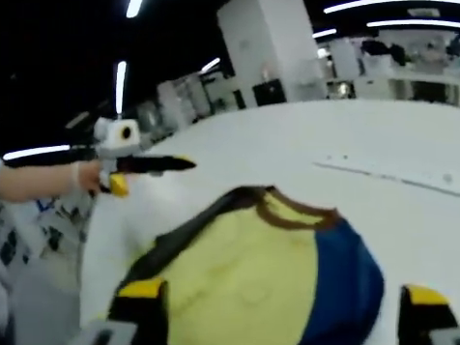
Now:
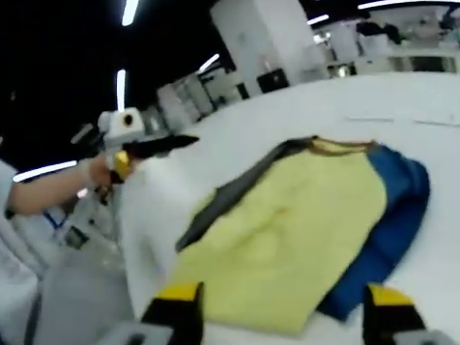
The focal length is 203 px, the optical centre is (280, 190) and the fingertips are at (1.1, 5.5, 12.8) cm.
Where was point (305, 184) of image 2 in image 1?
[240, 261]
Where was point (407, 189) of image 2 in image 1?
[348, 304]
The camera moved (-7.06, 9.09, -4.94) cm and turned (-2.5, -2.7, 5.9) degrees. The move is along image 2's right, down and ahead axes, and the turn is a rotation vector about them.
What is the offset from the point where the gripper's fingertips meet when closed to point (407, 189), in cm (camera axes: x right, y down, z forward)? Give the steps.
Same point in image 1: (348, 304)
Lens distortion: too large to triangulate
Depth by eye ≈ 18.6 cm
Right of the camera ≈ 13.5 cm
Down from the camera ≈ -0.1 cm
From the fingertips = (right, down, depth) - fingertips = (13.5, -0.1, 18.6) - (1.1, 5.5, 12.8) = (12.4, -5.6, 5.8) cm
Between the fingers? no
